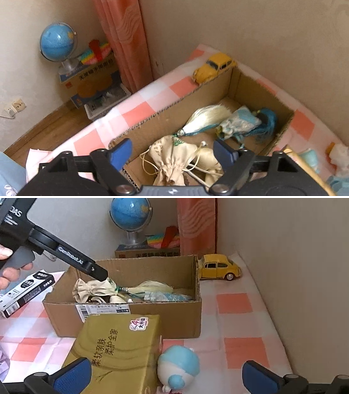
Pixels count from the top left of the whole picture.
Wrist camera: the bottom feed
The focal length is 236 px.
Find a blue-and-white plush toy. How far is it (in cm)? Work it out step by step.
Location: (177, 368)
Edge pixels: (174, 345), (182, 389)
Span in the image = sqrt((182 - 174)^2 + (389 - 345)^2) = 45 px
True span ≈ 4.8 cm
Distance = focal length * true span / span in the image = 236 * 4.8 / 45 = 25.2 cm
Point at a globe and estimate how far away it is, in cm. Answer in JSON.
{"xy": [130, 212], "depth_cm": 103.4}
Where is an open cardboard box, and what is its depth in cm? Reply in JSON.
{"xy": [170, 320], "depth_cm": 30.5}
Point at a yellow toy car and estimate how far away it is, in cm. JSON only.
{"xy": [218, 270], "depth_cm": 44.6}
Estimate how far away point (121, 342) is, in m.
0.245
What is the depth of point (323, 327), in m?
0.203
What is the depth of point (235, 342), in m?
0.311
